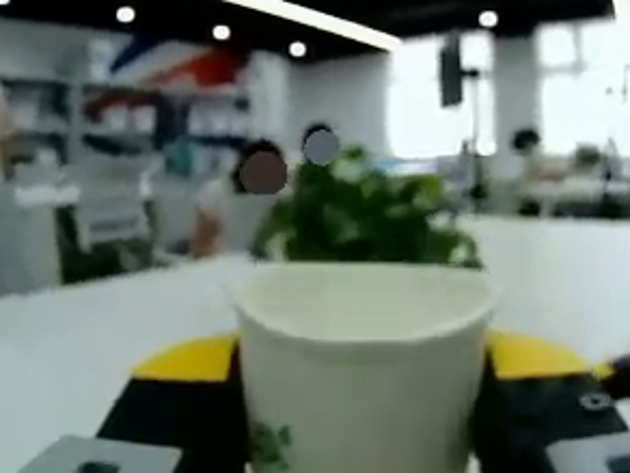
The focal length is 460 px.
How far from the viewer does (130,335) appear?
77.7cm

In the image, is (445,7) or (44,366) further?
(445,7)

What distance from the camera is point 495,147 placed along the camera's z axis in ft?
17.21

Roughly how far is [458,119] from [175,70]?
3.72 metres

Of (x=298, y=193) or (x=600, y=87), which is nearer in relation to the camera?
(x=298, y=193)

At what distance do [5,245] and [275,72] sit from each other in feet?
19.91

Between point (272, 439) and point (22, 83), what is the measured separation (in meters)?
5.43

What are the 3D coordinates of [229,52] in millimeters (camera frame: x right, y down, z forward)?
(-1252, -2568, 6105)

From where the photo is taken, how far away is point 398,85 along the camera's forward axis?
5.82 meters

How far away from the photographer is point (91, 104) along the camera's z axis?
4.77m

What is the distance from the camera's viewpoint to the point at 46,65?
432.9 centimetres

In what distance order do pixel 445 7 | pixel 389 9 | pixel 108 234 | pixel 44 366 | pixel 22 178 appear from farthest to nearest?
pixel 389 9 → pixel 445 7 → pixel 22 178 → pixel 108 234 → pixel 44 366

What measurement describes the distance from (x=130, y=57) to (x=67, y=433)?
560.0cm

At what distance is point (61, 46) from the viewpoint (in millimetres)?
4429

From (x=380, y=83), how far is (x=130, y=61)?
335.0 cm

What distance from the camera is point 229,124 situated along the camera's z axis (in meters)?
6.05

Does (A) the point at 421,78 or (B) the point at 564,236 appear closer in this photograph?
(B) the point at 564,236

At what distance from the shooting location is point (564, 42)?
4.55 meters

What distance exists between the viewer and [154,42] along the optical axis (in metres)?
5.31

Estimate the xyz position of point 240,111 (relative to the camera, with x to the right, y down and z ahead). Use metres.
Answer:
(-1.049, -1.711, 6.167)

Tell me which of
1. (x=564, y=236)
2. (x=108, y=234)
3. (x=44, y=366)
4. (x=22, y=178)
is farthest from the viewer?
(x=22, y=178)

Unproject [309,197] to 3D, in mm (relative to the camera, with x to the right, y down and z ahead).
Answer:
(-8, -63, 753)

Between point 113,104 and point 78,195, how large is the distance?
2.88 meters
